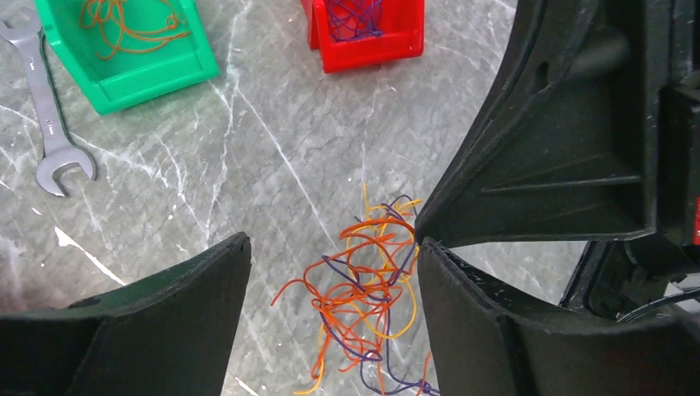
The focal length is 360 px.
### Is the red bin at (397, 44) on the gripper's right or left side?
Right.

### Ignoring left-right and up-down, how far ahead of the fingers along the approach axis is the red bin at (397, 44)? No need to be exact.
30 cm.

